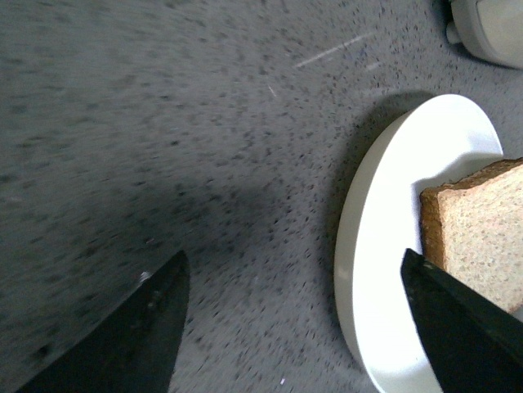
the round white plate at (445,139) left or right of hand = right
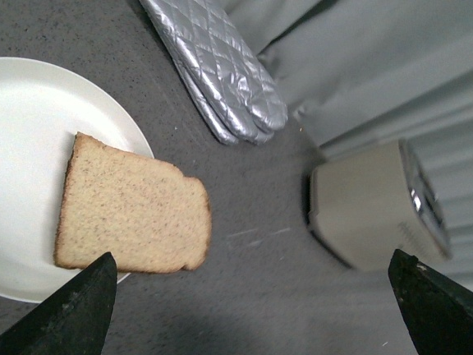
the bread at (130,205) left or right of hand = left
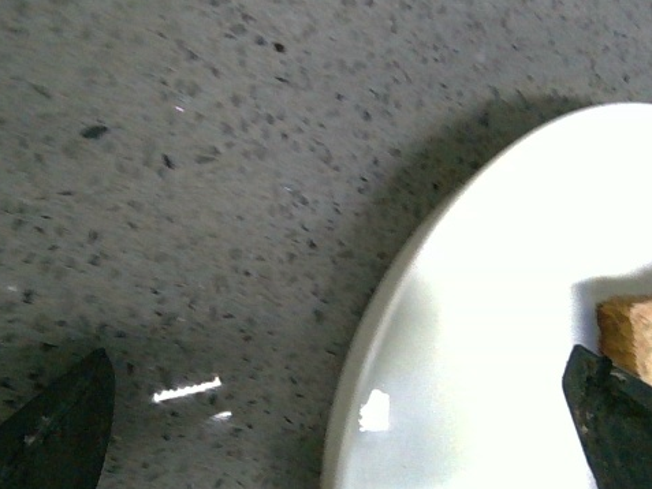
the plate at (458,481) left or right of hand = right
